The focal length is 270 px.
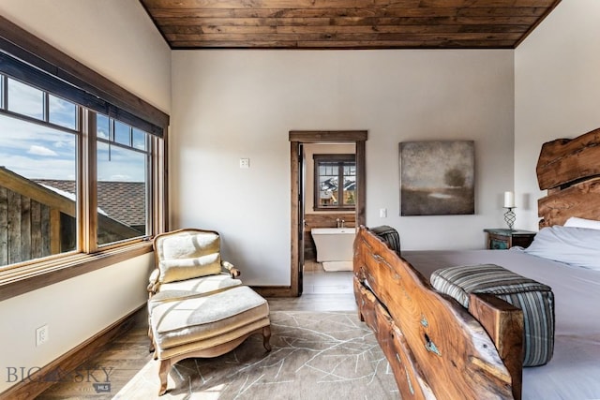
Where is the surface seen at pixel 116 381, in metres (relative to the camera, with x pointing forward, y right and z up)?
(1.84, -1.27, -1.26)

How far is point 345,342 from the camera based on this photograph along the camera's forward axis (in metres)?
2.30

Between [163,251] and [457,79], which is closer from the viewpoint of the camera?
[163,251]

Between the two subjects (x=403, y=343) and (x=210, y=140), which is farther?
(x=210, y=140)

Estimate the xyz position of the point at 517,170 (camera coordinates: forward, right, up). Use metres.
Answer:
(3.29, 2.69, 0.36)

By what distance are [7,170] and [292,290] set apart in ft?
9.01

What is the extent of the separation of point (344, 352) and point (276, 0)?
3298mm

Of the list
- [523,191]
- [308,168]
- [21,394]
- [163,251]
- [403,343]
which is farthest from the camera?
[308,168]

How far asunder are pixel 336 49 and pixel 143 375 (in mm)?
3760

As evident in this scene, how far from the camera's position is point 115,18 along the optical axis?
2.34m

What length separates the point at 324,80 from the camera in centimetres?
331

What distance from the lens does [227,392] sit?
1.74 m

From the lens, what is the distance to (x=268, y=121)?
3305 millimetres

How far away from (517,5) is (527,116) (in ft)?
3.90

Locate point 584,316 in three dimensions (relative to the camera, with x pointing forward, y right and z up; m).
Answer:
(1.15, 1.24, -0.50)

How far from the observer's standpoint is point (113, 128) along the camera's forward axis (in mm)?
2449

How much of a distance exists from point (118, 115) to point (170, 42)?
1.42m

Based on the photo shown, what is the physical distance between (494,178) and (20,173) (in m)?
4.54

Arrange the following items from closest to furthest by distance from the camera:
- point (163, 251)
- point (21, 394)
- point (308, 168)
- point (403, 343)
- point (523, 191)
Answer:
1. point (403, 343)
2. point (21, 394)
3. point (163, 251)
4. point (523, 191)
5. point (308, 168)

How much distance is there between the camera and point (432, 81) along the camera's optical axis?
331cm

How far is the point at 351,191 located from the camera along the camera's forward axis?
625 centimetres

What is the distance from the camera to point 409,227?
3357mm
